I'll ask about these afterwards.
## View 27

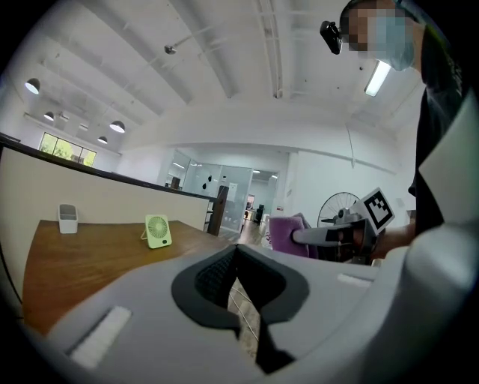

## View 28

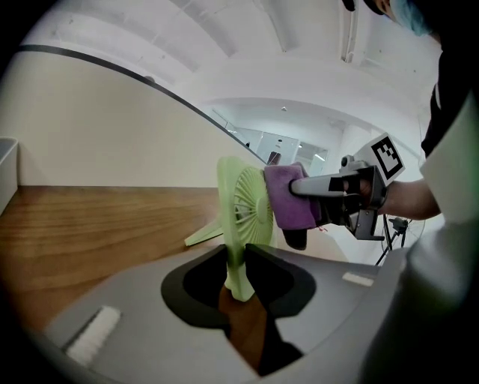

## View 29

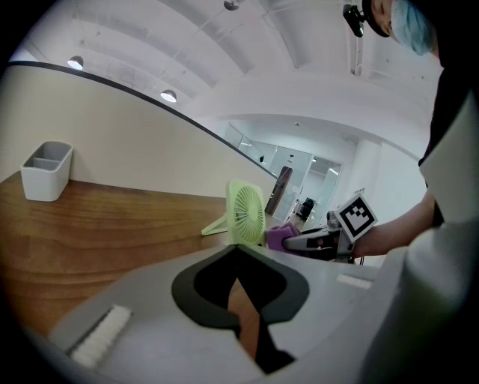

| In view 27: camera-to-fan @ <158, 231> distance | 0.48 m |
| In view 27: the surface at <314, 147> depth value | 1.73 m |
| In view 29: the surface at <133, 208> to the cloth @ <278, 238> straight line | 0.34 m |
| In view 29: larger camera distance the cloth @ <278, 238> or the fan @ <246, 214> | the cloth |
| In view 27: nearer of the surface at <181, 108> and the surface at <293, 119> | the surface at <293, 119> |
